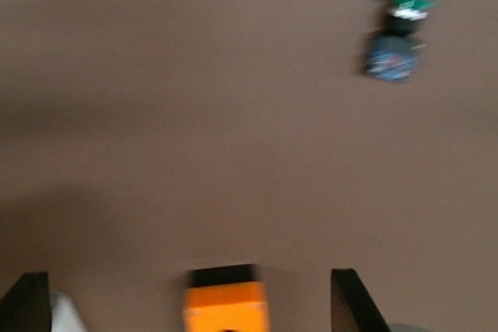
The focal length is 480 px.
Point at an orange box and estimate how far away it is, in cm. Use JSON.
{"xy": [226, 309], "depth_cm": 45.9}
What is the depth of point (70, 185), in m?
0.49
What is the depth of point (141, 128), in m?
0.47
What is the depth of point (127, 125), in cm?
47.1
